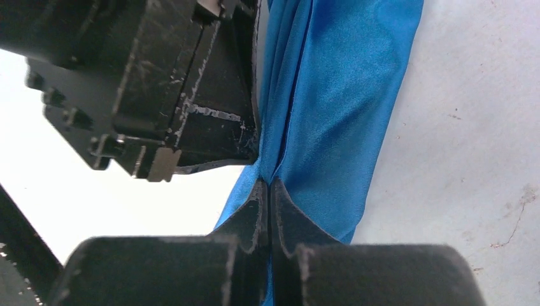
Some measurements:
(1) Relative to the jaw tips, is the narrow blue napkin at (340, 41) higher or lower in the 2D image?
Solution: Higher
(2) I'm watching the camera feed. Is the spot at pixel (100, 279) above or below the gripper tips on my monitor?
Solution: Below
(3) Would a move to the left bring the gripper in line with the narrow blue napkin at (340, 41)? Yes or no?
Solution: No
